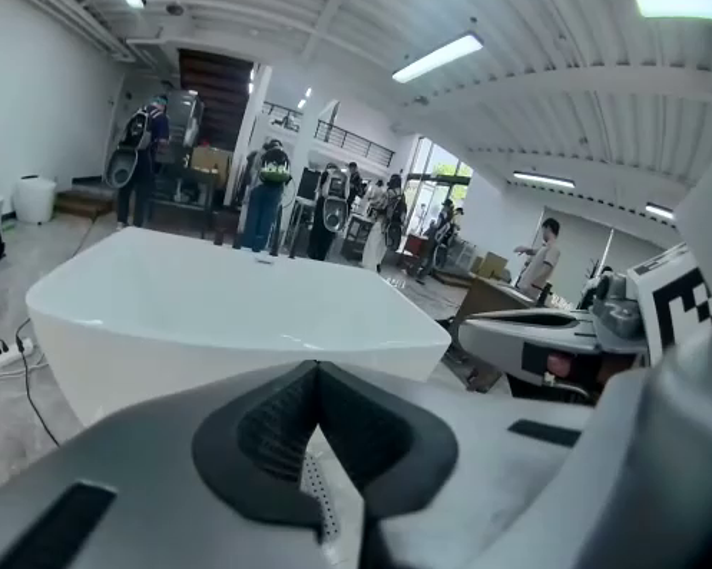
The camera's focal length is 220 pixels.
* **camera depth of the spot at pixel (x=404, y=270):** 449 cm
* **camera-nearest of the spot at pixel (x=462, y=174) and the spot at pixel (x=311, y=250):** the spot at pixel (x=311, y=250)
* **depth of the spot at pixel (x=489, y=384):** 150 cm
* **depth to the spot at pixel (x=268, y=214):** 227 cm
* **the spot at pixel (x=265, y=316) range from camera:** 61 cm
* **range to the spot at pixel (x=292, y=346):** 53 cm
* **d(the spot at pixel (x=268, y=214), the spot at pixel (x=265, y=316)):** 203 cm
